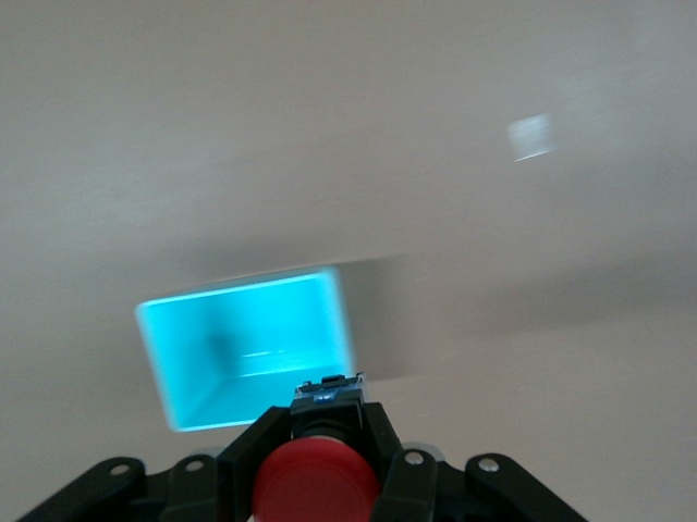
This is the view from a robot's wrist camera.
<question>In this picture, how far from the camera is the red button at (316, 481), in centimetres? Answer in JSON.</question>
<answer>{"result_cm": 11.7}</answer>
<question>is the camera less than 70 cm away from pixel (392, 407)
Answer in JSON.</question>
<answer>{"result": true}</answer>
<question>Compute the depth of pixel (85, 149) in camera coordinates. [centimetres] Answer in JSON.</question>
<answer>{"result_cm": 36.0}</answer>
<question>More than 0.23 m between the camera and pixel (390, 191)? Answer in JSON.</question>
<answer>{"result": true}</answer>
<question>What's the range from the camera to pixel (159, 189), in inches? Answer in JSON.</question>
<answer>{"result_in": 14.2}</answer>
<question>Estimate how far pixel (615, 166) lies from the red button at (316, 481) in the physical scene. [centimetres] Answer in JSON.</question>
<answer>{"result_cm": 32.7}</answer>
